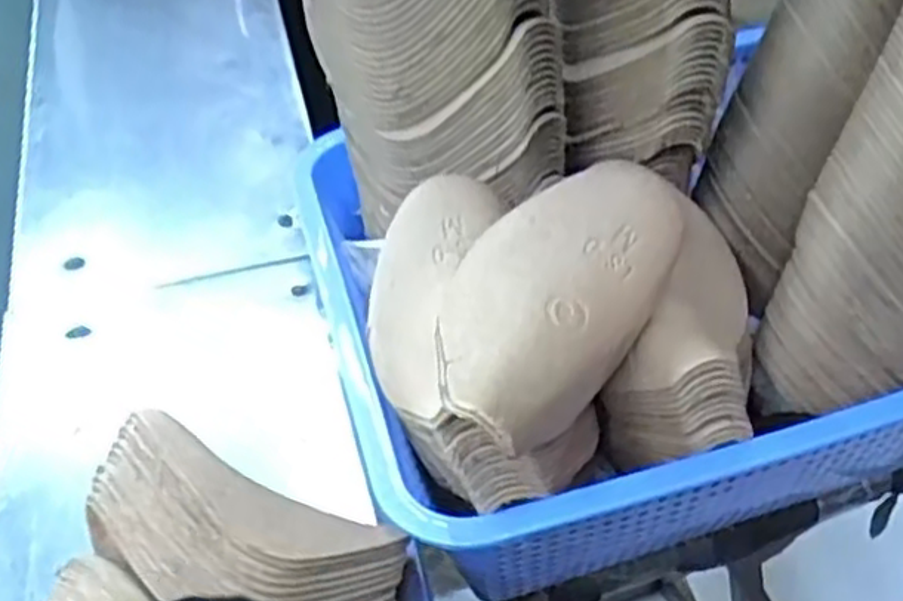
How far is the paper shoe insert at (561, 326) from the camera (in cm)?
42.5
